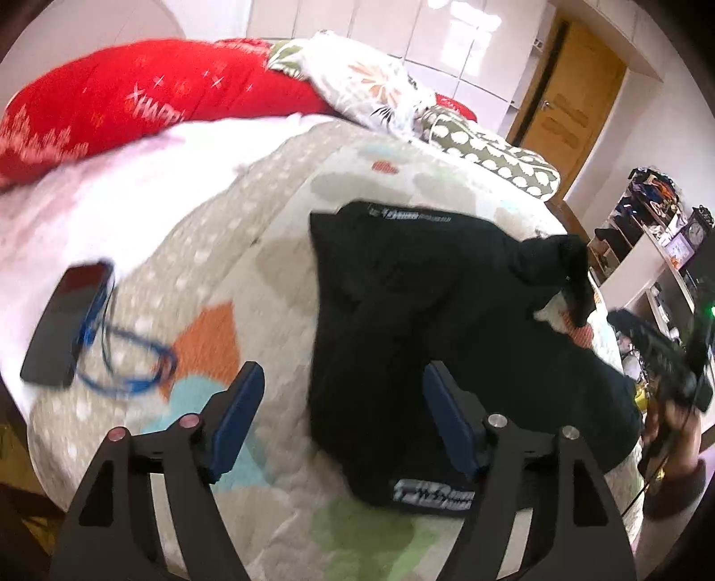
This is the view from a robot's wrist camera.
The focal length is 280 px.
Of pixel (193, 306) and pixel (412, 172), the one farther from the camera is pixel (412, 172).
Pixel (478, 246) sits twelve inches from the camera.
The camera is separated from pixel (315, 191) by fourteen inches.
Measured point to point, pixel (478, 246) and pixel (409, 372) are eight inches apart.
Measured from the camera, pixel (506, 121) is seventy-five inches away.
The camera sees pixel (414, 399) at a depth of seven inches.
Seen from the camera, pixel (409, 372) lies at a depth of eight inches.
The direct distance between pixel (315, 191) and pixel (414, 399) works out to eleven inches.
